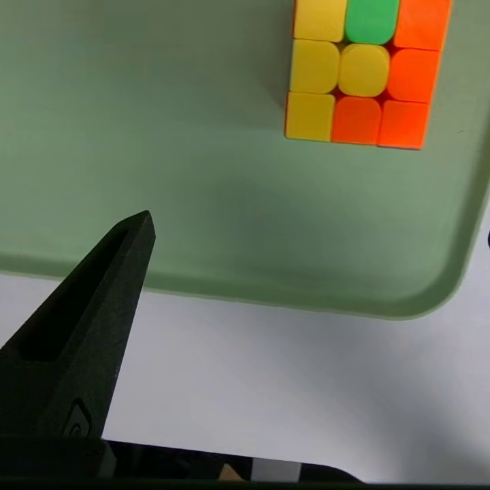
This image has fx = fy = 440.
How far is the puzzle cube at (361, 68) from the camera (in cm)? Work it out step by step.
Real span ≈ 5.6 cm
Edges: (292, 62), (437, 75)
Span in pixels = √((437 − 292)² + (75 − 62)²) = 146 px
Depth = focal length × real span ÷ span in pixels = 440 × 5.6 ÷ 146 = 16.9 cm
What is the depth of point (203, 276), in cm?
26.8
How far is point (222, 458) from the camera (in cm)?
32.8
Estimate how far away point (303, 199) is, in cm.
24.7
